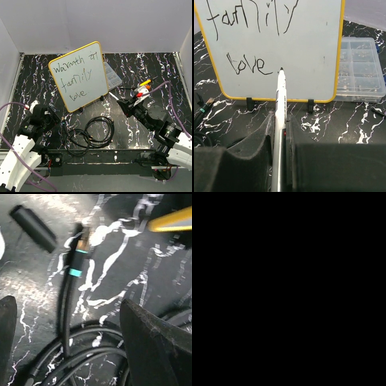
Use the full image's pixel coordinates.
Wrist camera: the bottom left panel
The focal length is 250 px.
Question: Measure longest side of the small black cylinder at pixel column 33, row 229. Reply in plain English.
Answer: Judging from the image, the small black cylinder at pixel column 33, row 229 is about 0.04 m long.

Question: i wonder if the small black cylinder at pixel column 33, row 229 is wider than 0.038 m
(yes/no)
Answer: No.

